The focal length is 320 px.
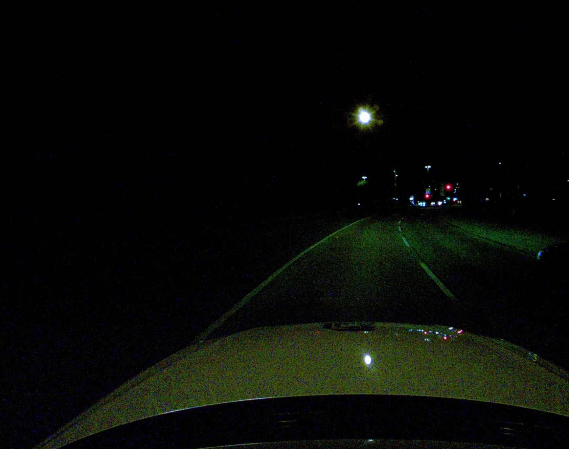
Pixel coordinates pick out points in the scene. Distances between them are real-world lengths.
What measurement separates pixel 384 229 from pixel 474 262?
33.2 feet

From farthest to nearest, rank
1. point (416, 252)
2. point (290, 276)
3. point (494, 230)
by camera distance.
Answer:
point (494, 230)
point (416, 252)
point (290, 276)

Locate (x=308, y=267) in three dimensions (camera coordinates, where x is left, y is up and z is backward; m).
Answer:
(-0.58, -1.01, -7.64)

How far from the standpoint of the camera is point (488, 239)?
1141 cm

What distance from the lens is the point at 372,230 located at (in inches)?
663

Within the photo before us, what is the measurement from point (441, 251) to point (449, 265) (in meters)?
2.14

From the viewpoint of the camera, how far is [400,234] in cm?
1422

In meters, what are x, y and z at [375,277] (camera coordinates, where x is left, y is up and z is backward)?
(-1.86, -1.07, -6.39)

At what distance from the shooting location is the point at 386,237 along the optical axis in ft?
45.0

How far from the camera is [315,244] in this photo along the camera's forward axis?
38.8ft

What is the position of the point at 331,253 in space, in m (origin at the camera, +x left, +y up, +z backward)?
(-1.44, -0.87, -9.60)

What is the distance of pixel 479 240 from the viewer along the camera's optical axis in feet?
36.9

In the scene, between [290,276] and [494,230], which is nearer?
[290,276]

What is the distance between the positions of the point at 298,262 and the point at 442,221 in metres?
18.4

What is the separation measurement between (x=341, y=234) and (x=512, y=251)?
7.86m

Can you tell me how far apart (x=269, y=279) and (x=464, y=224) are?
14.4 m

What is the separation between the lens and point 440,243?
10.8 meters

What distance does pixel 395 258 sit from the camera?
8.41 metres

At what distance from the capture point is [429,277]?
608 cm

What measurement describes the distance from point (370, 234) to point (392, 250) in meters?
4.93

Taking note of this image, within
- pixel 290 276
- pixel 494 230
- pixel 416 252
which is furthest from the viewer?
pixel 494 230

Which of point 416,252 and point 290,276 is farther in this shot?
point 416,252
